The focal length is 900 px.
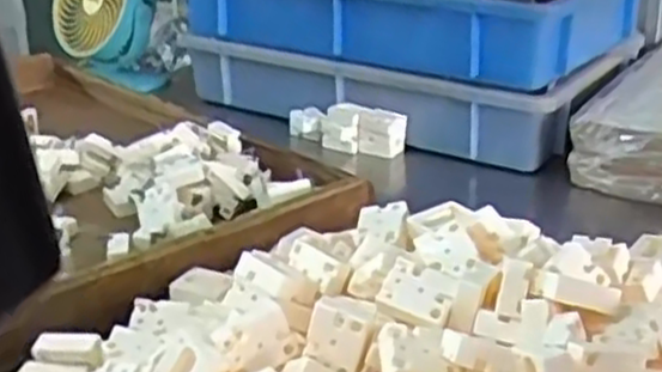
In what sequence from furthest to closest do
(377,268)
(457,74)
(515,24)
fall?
(457,74) > (515,24) > (377,268)

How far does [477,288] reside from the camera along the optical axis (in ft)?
1.44

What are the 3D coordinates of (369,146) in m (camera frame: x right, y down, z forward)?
(0.037, -0.038, 0.868)

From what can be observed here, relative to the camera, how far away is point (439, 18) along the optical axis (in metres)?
0.77

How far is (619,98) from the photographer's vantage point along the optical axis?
0.80 m

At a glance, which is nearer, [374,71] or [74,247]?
[74,247]

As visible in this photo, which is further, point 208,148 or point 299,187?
point 208,148

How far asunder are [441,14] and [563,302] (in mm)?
402

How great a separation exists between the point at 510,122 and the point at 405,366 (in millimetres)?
437

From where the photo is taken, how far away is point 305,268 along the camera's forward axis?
490 mm

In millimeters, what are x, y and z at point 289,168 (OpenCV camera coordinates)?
(-35, -15, 764)

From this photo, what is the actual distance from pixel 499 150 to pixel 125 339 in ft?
1.40

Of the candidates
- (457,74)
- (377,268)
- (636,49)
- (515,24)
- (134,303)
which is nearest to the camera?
(377,268)

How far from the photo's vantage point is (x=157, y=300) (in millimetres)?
567

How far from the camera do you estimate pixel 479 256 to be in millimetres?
472

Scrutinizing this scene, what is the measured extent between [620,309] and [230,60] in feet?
2.07

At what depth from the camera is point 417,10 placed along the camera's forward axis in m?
0.77

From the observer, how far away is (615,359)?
0.38 metres

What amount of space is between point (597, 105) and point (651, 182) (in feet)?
0.34

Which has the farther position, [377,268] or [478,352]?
[377,268]

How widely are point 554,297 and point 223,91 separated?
0.64 meters

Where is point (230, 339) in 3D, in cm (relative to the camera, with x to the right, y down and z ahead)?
(-4.8, 7.3, 43.6)

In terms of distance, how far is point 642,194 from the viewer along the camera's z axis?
2.420ft
